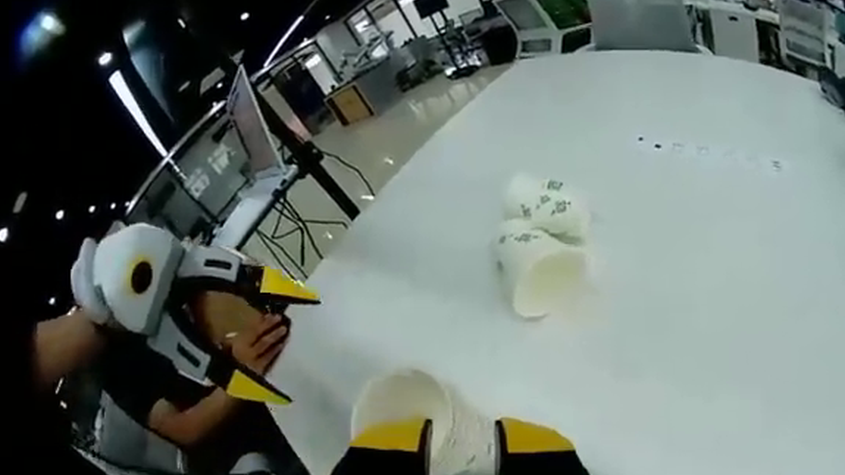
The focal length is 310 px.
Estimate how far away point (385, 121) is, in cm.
382.9
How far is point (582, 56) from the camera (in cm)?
74.5
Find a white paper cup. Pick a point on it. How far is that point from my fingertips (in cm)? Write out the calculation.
Where the fingertips would meet: pixel (485, 396), depth ≈ 12.8 cm
White paper cup: pixel (541, 268), depth ≈ 26.7 cm
Ahead = object depth - fingertip depth = 26.7 - 12.8 = 13.9 cm
Right of the fingertips ≈ 6.1 cm
Down from the fingertips ≈ -5.7 cm
Straight-line distance = sqrt(ahead^2 + right^2 + down^2) = sqrt(13.9^2 + 6.1^2 + (-5.7)^2) = 16.2 cm
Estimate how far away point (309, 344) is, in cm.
41.9
